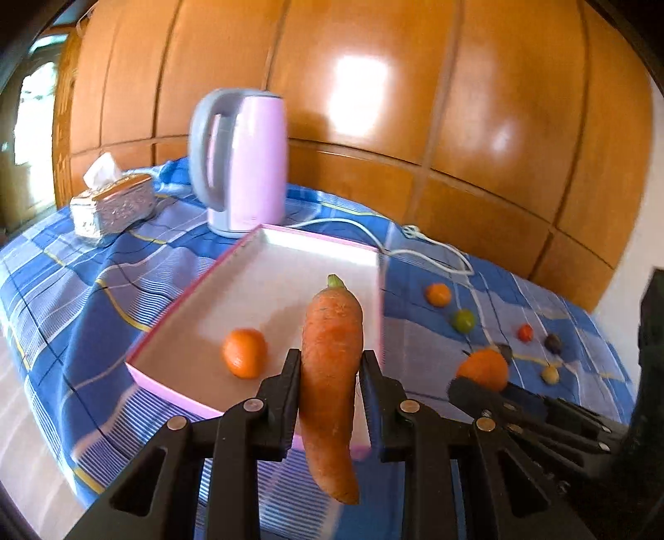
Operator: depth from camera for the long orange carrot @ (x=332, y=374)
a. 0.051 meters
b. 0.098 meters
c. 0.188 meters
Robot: b. 0.098 meters
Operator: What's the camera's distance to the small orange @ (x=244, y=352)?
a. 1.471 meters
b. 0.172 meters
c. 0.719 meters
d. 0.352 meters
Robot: b. 0.172 meters
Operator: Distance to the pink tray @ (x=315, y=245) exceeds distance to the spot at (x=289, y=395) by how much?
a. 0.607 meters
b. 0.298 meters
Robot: b. 0.298 meters
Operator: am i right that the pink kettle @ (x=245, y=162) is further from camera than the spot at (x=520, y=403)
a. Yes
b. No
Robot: a. Yes
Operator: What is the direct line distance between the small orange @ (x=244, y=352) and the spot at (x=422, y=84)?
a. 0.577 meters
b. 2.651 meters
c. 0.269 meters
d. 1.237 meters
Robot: a. 0.577 meters
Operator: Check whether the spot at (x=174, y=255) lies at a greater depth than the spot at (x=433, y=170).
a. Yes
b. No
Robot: b. No
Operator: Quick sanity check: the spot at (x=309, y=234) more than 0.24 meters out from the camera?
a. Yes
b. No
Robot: a. Yes
